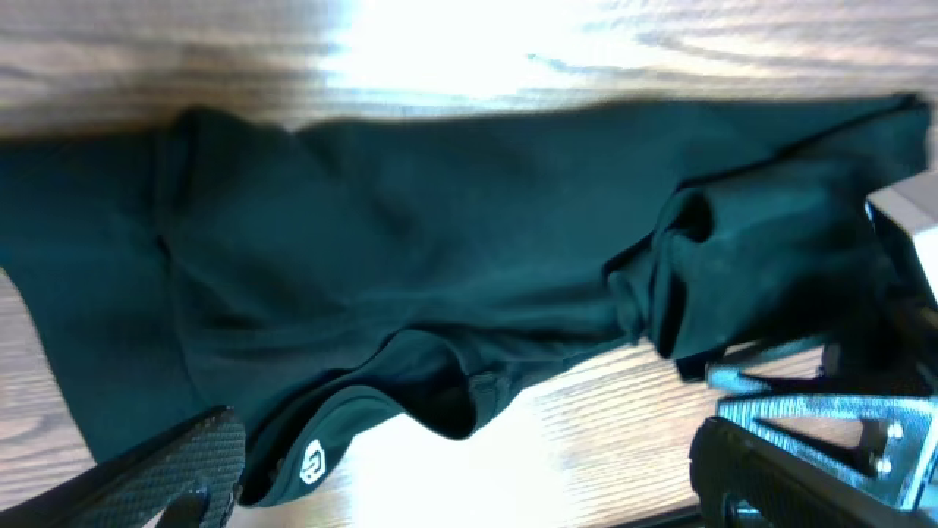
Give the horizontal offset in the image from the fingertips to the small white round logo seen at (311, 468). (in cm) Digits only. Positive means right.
-7.8
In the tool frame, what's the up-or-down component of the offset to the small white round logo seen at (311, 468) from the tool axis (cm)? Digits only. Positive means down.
+12.1
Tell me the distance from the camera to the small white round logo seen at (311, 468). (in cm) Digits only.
23.4
